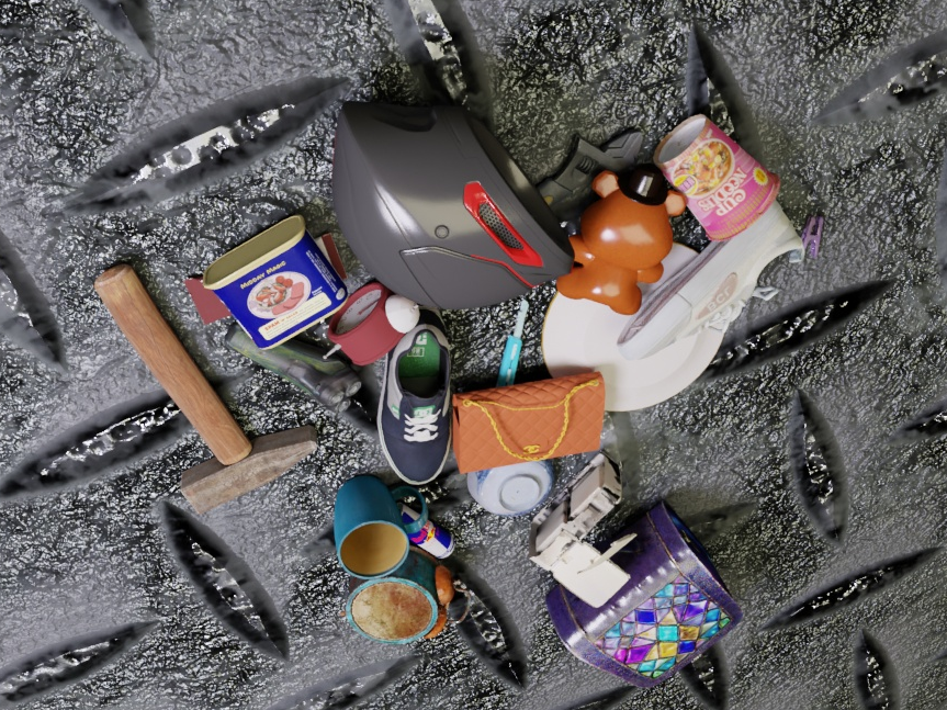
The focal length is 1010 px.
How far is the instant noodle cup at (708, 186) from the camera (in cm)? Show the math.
Edges: (675, 128), (756, 221)
Actual size: about 13.0 cm
Apparent size = sqrt((756 - 675)^2 + (221 - 128)^2) = 123 px
Depth = focal length * actual size / apparent size = 1010 * 13.0 / 123 = 106.7 cm
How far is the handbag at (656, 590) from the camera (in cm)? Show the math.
Edges: (571, 653), (703, 547)
Actual size: about 22.3 cm
Apparent size = sqrt((703 - 571)^2 + (653 - 547)^2) = 169 px
Depth = focal length * actual size / apparent size = 1010 * 22.3 / 169 = 133.3 cm
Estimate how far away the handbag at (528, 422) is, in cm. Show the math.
Edges: (452, 436), (605, 410)
Actual size: about 18.0 cm
Apparent size = sqrt((605 - 452)^2 + (436 - 410)^2) = 155 px
Depth = focal length * actual size / apparent size = 1010 * 18.0 / 155 = 117.3 cm
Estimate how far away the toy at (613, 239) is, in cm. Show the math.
Edges: (651, 164), (600, 304)
Actual size: about 15.9 cm
Apparent size = sqrt((651 - 600)^2 + (304 - 164)^2) = 149 px
Depth = focal length * actual size / apparent size = 1010 * 15.9 / 149 = 107.8 cm
